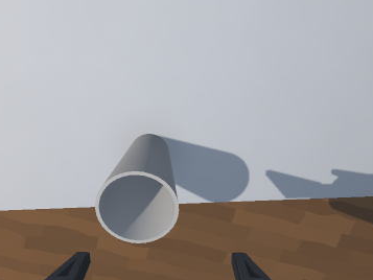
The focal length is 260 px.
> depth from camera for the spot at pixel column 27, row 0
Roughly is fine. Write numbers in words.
Two hundred forty-four millimetres.
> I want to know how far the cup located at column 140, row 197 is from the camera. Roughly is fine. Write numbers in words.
Two hundred sixty-six millimetres.
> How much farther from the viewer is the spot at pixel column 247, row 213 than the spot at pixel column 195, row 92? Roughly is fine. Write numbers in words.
Sixty-two millimetres.
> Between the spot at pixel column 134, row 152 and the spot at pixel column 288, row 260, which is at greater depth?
The spot at pixel column 288, row 260.
